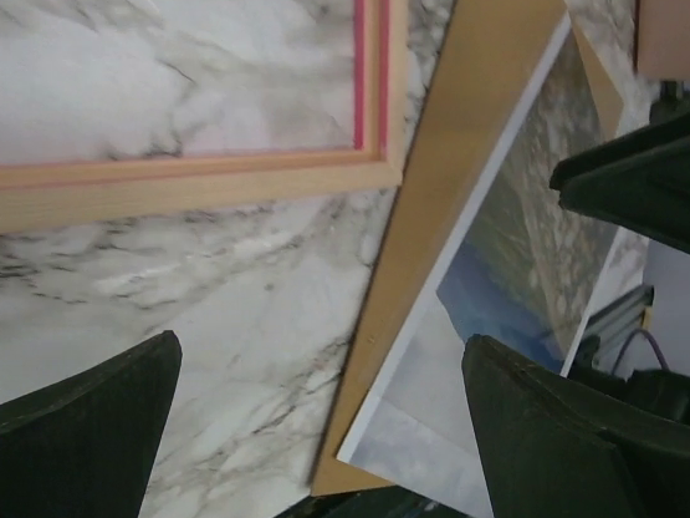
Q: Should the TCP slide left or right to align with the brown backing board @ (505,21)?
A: right
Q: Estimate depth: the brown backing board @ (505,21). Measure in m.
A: 0.342
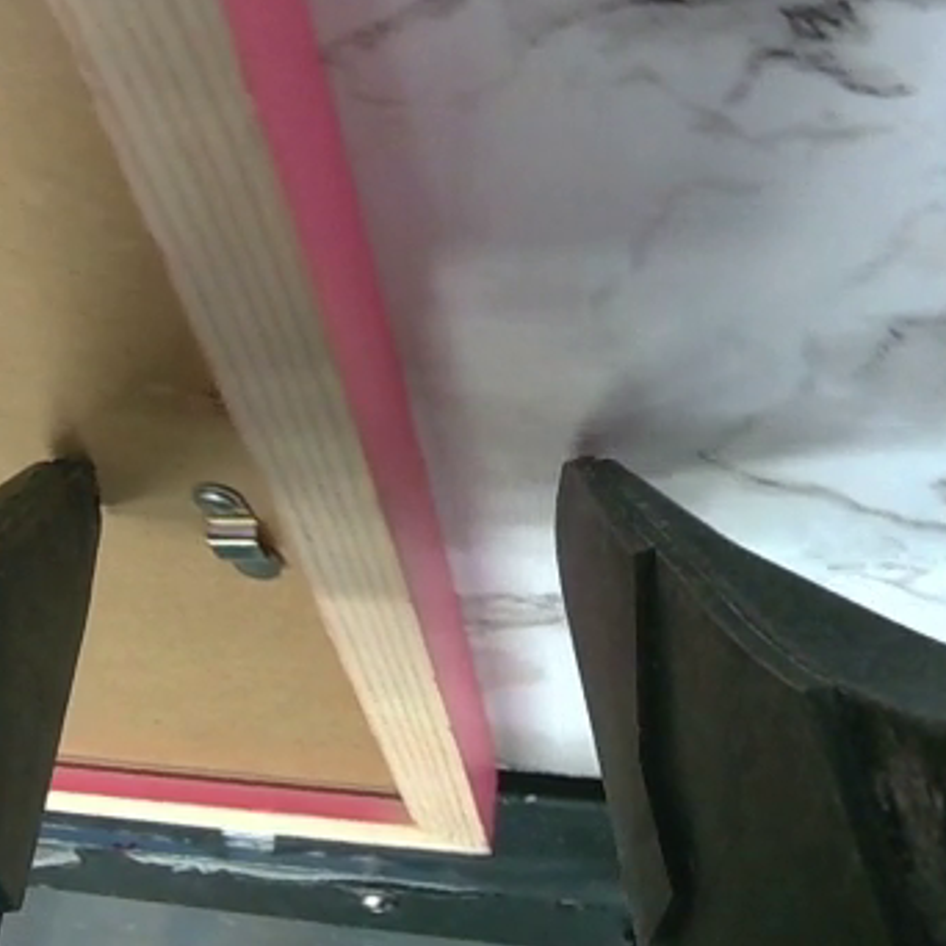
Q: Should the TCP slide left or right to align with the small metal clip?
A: left
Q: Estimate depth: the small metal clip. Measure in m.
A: 0.161
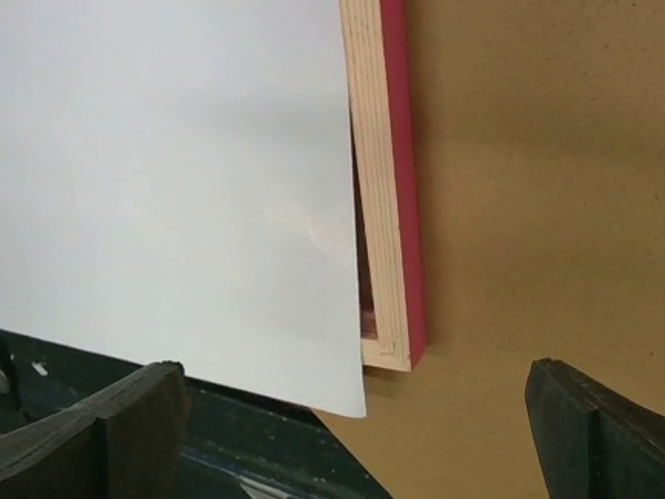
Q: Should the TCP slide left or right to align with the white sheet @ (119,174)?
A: left
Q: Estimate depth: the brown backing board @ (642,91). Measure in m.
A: 0.189
